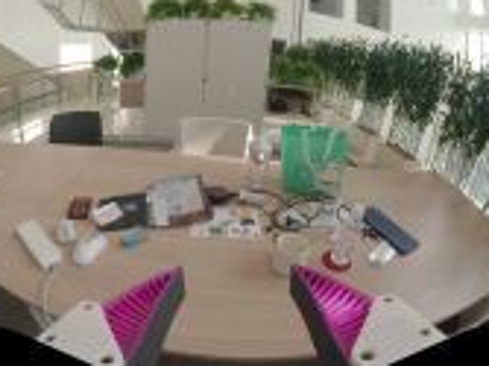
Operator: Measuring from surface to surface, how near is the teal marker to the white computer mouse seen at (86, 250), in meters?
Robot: Roughly 0.04 metres
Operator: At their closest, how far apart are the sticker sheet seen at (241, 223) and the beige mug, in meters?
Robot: Roughly 0.05 metres
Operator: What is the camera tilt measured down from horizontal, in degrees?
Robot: Roughly 27 degrees
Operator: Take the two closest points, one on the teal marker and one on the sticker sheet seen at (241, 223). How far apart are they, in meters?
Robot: Roughly 0.13 metres
